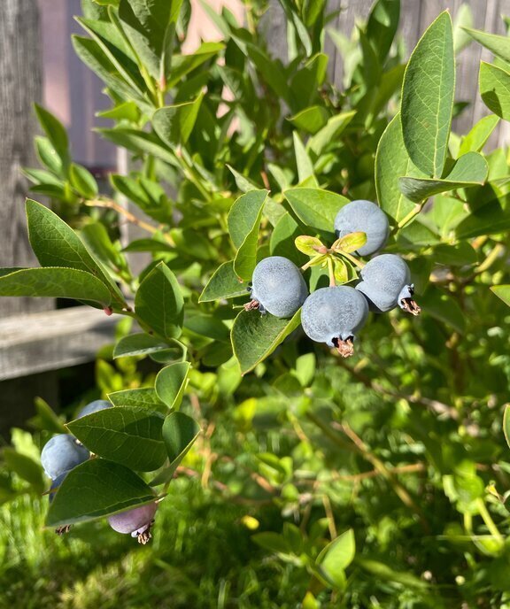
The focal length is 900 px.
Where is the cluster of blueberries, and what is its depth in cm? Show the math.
Location: (338, 301)
Edge pixels: (248, 310), (400, 258)
Apparent size = √((400 − 248)² + (310 − 258)²) = 161 px
Physical size ≈ 3.7 cm
Distance = focal length × physical size / apparent size = 900 × 3.7 / 161 = 20.7 cm
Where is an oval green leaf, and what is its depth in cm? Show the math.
Location: (429, 96)
Edge pixels: (424, 171), (442, 13)
Apparent size = √((442 − 424)² + (171 − 13)²) = 159 px
Physical size ≈ 3.8 cm
Distance = focal length × physical size / apparent size = 900 × 3.8 / 159 = 21.5 cm
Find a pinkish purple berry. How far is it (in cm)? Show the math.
Location: (135, 521)
Edge pixels: (111, 526), (153, 517)
Apparent size = √((153 − 111)² + (526 − 517)²) = 43 px
Physical size ≈ 1.1 cm
Distance = focal length × physical size / apparent size = 900 × 1.1 / 43 = 23.0 cm
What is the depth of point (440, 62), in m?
0.214
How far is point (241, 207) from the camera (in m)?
0.224
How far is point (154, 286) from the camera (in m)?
0.245
